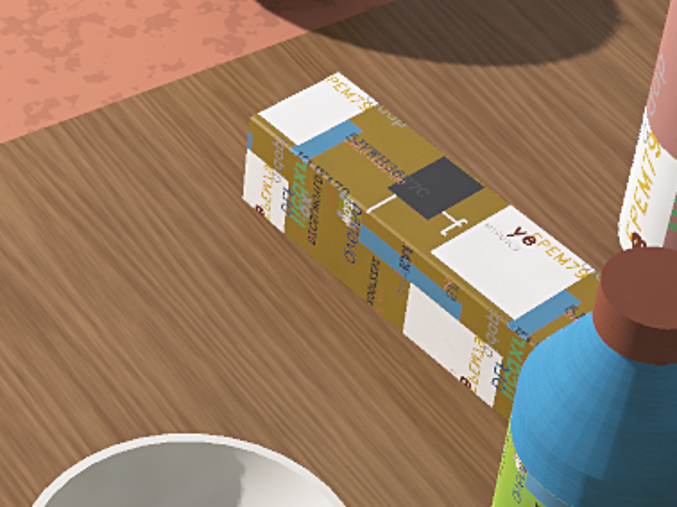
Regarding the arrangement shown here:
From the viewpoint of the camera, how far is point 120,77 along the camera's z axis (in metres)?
0.856

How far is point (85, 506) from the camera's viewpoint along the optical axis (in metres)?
0.686

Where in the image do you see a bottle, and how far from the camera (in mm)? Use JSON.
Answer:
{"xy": [608, 488], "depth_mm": 607}

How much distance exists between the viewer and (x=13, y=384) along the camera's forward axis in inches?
29.22

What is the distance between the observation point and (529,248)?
2.469ft

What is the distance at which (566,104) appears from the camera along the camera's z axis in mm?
867

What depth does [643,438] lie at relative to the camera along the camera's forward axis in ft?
1.974
